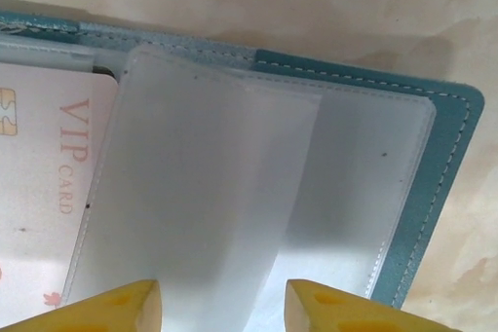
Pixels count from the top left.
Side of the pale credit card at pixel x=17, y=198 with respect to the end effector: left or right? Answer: Left
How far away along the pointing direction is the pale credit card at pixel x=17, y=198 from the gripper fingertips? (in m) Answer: ~0.013 meters
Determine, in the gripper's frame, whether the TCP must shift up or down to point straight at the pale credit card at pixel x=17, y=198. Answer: Up
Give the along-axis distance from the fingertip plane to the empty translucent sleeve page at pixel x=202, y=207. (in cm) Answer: ~1.4 centimeters
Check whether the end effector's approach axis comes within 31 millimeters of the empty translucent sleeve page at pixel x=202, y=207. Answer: Yes
